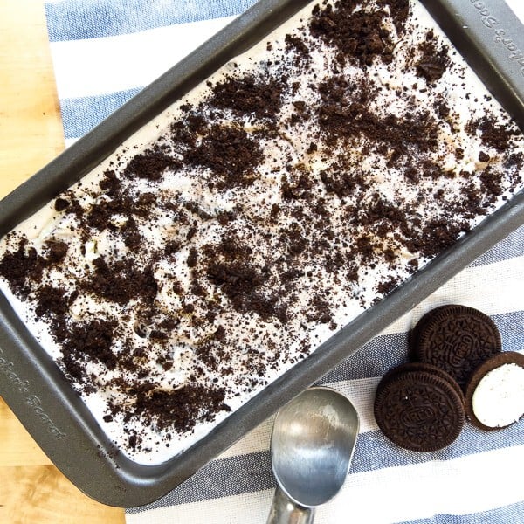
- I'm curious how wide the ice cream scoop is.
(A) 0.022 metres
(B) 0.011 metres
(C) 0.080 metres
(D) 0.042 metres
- D
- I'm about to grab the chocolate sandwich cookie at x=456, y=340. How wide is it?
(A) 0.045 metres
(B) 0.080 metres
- A
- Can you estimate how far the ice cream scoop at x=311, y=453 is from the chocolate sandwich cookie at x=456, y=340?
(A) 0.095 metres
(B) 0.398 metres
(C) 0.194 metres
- A
